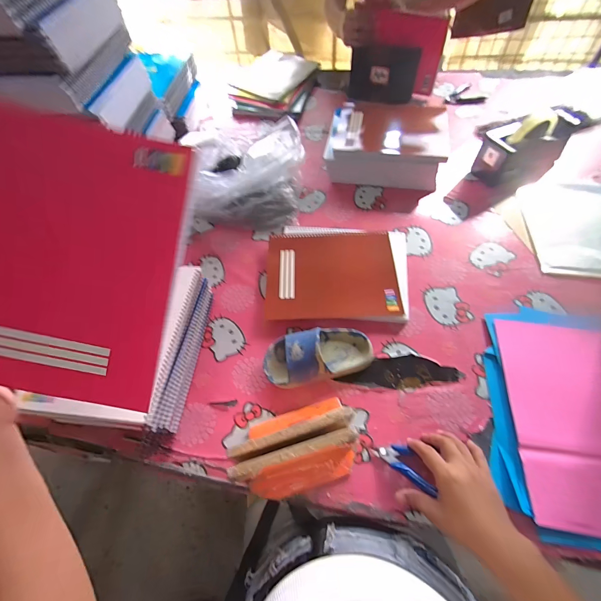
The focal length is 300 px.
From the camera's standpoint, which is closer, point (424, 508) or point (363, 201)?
point (424, 508)

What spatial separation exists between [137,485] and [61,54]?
126.7 centimetres

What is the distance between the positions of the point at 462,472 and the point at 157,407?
0.395m

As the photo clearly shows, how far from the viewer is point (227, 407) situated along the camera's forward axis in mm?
480

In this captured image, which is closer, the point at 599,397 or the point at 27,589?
the point at 27,589

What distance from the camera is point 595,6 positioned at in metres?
1.214

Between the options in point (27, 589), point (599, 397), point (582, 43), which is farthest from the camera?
point (582, 43)

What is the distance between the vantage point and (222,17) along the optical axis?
1.631 meters

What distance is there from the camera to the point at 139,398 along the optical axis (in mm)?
282

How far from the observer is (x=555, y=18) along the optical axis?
1.289 metres

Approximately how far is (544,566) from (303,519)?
312 mm

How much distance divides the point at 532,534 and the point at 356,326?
1.157 feet

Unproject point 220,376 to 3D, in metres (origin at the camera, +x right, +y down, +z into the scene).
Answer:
(-0.137, 0.130, 0.506)

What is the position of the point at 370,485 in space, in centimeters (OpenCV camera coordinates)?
(9.7, 25.6, 41.1)

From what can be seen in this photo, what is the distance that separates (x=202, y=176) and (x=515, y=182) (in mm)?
690

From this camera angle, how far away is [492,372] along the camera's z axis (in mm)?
473

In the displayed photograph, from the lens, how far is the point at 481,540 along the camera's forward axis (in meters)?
0.316

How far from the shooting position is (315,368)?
0.460 meters

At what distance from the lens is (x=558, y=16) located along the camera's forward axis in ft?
4.192

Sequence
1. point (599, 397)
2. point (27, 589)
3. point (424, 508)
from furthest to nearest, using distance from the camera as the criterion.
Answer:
point (599, 397) → point (424, 508) → point (27, 589)

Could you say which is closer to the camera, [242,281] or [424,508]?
[424,508]

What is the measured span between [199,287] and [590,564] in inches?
25.24

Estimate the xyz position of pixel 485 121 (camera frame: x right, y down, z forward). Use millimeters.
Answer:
(504, -486, 808)
